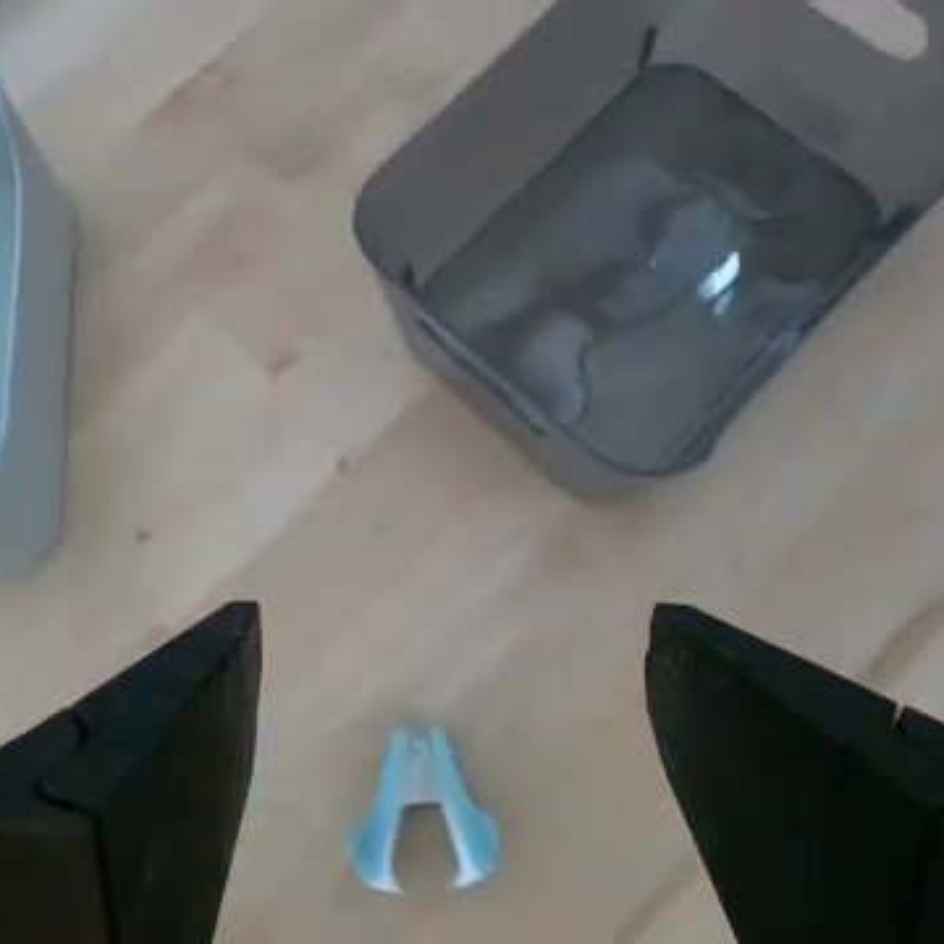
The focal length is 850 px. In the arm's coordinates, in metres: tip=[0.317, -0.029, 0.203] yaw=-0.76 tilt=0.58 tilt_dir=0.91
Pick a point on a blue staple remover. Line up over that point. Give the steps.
Blue staple remover: pixel (420, 764)
Going straight down, the gripper lands at: (435, 664)
Gap right in the picture ≈ -0.006 m
Gap up in the picture ≈ -0.035 m
Picture right, in the arm's axes = (cos(yaw), sin(yaw)) = (cos(-0.76), sin(-0.76)) = (0.725, -0.689)
Picture up, in the arm's axes = (-sin(yaw), cos(yaw)) = (0.689, 0.725)
Move = gap right × picture right + gap up × picture up = -0.006 × (0.725, -0.689) + (-0.035) × (0.689, 0.725) = (-0.028, -0.021) m
Target = tip + move = (0.317, -0.029) + (-0.028, -0.021) = (0.289, -0.050) m
Distance to move = √((-0.028)² + (-0.021)²) = 0.035 m
Already lined up (within 0.02 m)? 0.035 ≥ 0.02, so no
